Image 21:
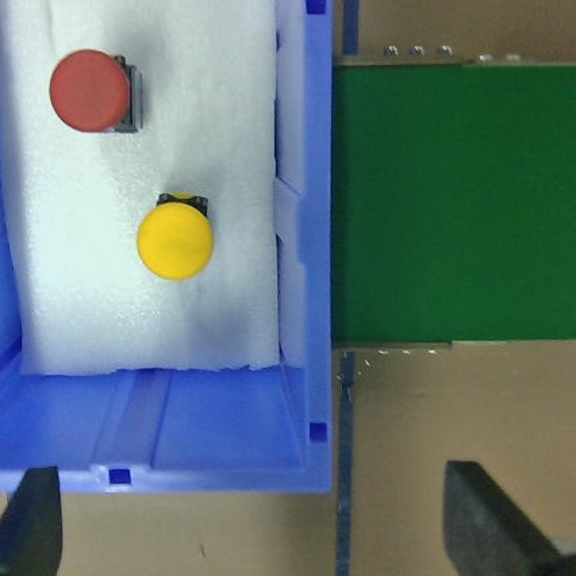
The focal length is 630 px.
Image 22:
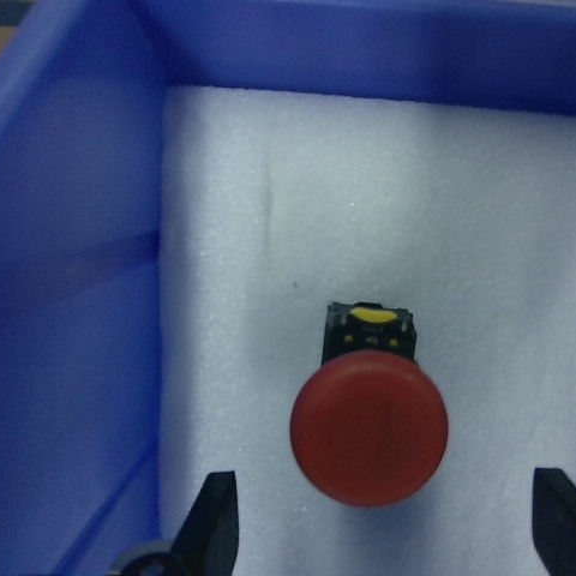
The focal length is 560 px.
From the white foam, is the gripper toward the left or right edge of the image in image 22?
left
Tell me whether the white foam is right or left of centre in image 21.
left
